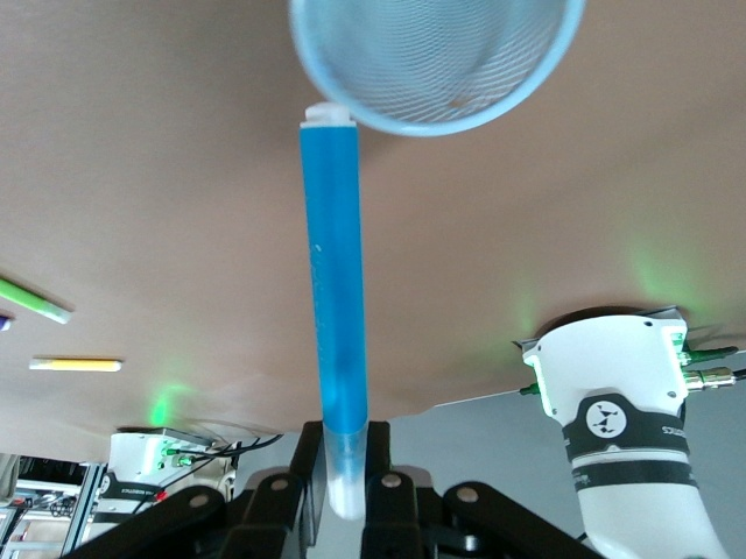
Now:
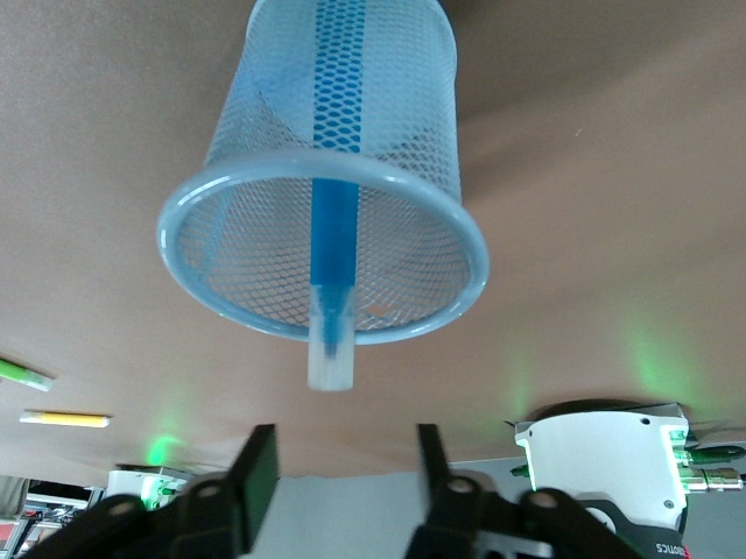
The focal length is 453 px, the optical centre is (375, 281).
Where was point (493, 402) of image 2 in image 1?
[503, 317]
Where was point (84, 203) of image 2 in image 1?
[135, 74]
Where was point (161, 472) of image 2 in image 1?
[164, 433]
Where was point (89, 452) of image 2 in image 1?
[91, 413]
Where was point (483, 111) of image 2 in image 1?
out of view
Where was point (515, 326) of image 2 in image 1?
[534, 217]
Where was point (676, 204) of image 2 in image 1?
[696, 56]
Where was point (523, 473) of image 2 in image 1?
[532, 390]
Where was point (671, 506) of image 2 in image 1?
[674, 396]
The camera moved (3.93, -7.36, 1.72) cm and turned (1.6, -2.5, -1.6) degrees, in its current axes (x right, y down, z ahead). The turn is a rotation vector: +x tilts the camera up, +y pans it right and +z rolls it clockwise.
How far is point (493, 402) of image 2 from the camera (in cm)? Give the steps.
Same point in image 1: (503, 317)
Lens distortion: small
Corrected for the turn = (503, 317) rotated by (-1.6, 2.5, 1.6) degrees = (524, 334)
Shift in y = 334 - 402 = -68 px
Pixels from centre = 334 - 281 = 53 px
Depth = (focal length * move down - pixels from centre * move ahead) / shift = (453 * (-7.36) - 53 * 1.72) / (-68) = (-3334.08 - 91.16) / (-68) = -3425.24 / (-68) = 50.4 cm
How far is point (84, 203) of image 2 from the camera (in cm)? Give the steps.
Same point in image 1: (135, 74)
Lens distortion: small
Corrected for the turn = (135, 74) rotated by (-1.6, 2.5, 1.6) degrees = (168, 87)
Shift in y = 87 - 203 = -116 px
Pixels from centre = 87 - 281 = -194 px
Depth = (focal length * move down - pixels from centre * move ahead) / shift = (453 * (-7.36) - (-194) * 1.72) / (-116) = (-3334.08 - (-333.68)) / (-116) = -3000.4 / (-116) = 25.9 cm
